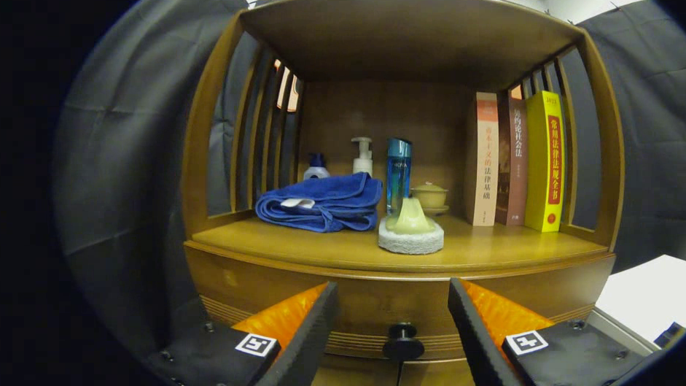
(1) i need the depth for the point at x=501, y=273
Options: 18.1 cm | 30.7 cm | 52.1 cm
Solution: 18.1 cm
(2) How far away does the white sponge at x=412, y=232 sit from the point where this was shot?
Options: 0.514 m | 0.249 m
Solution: 0.249 m
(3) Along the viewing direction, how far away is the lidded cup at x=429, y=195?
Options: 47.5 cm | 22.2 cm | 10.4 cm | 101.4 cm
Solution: 47.5 cm
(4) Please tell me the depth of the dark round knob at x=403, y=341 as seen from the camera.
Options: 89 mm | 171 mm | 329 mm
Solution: 171 mm
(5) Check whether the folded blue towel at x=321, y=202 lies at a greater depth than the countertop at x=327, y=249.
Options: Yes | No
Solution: Yes
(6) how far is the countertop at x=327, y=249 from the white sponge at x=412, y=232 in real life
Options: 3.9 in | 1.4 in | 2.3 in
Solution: 3.9 in
